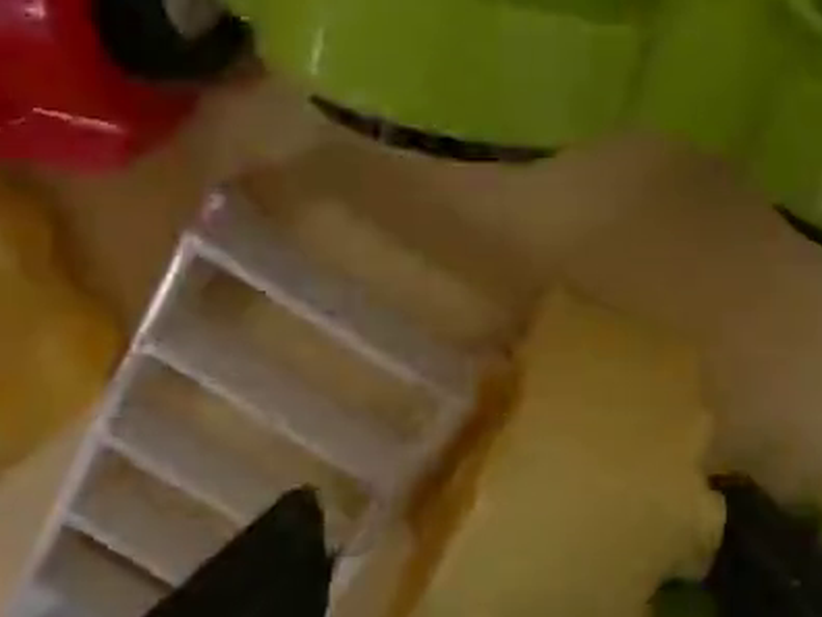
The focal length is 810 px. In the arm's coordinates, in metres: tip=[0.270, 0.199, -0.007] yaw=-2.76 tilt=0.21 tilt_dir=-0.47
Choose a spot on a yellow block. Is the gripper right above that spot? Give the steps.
Yellow block: pixel (571, 485)
Where the gripper would land: (520, 526)
Offset right in the image: about 0.007 m
Offset up in the image: about 0.011 m
Image right, in the arm's axes = (cos(yaw), sin(yaw)) = (cos(-2.76), sin(-2.76)) = (-0.928, -0.372)
Image up, in the arm's axes = (-sin(yaw), cos(yaw)) = (0.372, -0.928)
Move = offset right * image right + offset up * image up = 0.007 * (-0.928, -0.372) + 0.011 * (0.372, -0.928) = (-0.002, -0.013) m
Target = tip + move = (0.270, 0.199) + (-0.002, -0.013) = (0.268, 0.186) m
Length of the move = sqrt((-0.002)^2 + (-0.013)^2) = 0.013 m
Lined up (within 0.02 m)? 0.013 < 0.02, so yes
